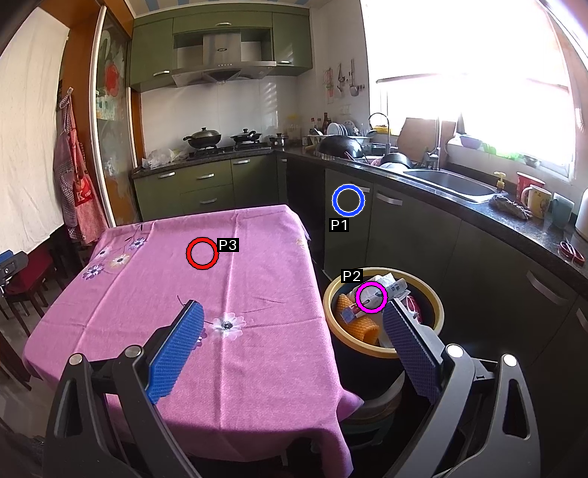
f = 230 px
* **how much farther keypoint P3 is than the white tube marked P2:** 11.0cm.
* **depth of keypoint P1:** 102.5cm.
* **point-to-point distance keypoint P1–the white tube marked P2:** 72.6cm.
